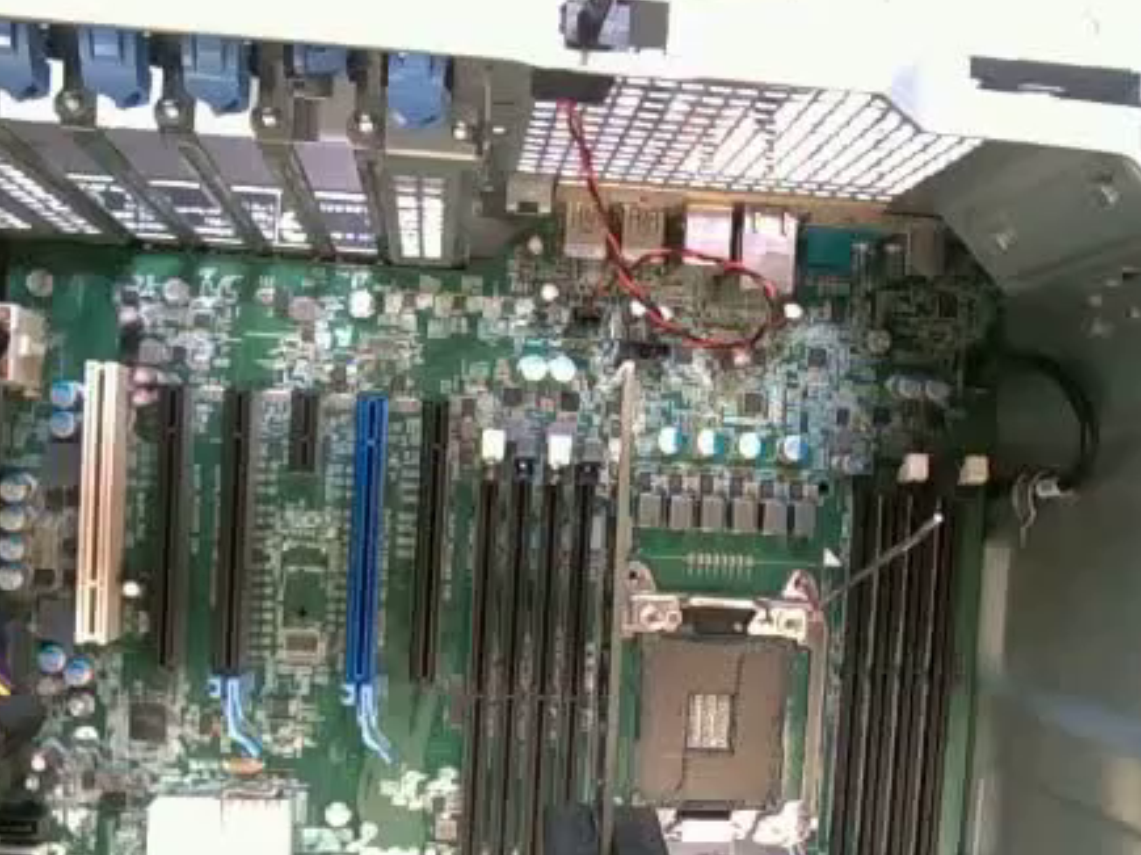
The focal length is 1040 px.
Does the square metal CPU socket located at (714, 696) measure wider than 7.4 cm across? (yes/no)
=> No.
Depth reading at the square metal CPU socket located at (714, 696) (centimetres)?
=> 34.3 cm.
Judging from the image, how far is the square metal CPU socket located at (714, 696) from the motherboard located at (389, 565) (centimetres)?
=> 11.6 cm.
